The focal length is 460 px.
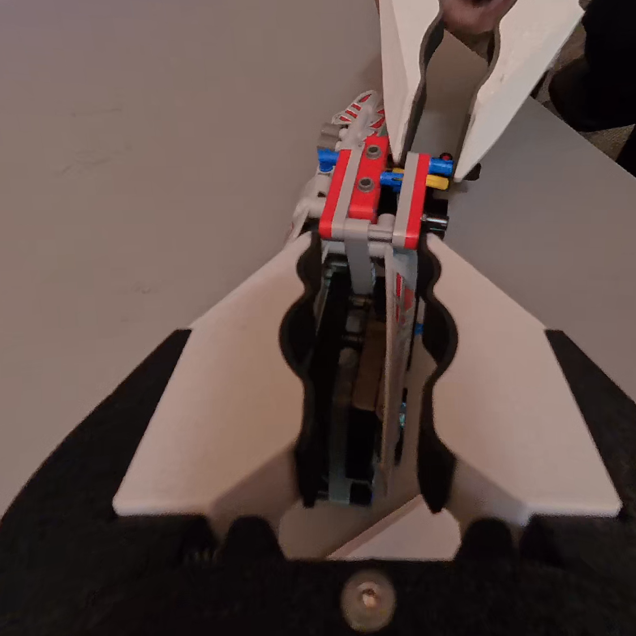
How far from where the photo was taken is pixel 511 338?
0.09 meters

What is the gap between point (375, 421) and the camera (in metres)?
0.14

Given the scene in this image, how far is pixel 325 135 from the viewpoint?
16.7 centimetres

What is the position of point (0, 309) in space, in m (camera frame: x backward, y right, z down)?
(-0.235, -0.147, -0.006)

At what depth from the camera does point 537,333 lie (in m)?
0.09

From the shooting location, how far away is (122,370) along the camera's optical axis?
22.2 cm

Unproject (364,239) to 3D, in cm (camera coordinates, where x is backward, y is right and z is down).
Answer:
(-13.6, 1.5, -2.5)

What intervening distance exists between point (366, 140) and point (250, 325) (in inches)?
3.58

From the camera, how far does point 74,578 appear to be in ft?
0.20

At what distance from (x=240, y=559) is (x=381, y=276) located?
0.342ft

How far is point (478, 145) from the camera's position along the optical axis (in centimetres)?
14.5

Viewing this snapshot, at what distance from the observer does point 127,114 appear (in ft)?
0.95

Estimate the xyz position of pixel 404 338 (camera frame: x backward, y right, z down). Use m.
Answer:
(-0.146, 0.029, 0.006)

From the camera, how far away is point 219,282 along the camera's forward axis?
240 millimetres
